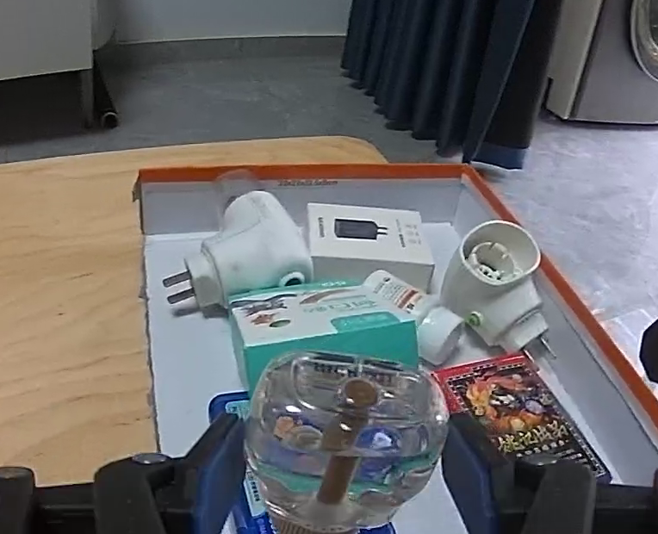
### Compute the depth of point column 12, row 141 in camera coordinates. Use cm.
~127.3cm.

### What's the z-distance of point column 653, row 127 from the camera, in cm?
~189.6cm.

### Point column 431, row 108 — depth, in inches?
~56.6in.

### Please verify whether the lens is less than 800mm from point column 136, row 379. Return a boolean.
True

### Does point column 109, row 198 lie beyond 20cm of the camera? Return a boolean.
True

